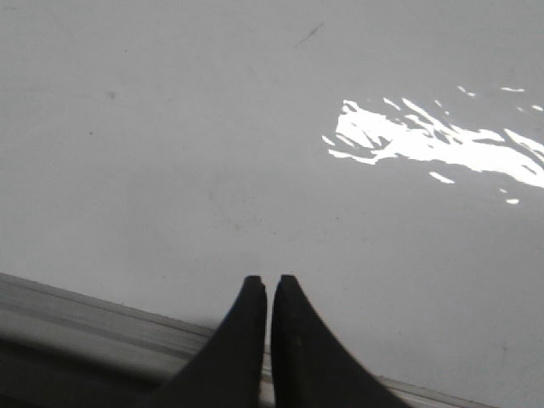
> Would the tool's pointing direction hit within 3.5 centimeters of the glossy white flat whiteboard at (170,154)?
nope
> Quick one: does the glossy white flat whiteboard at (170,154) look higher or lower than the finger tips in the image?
higher
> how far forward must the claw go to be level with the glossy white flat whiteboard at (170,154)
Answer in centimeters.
7.5 centimeters
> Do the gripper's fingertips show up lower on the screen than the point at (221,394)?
nope
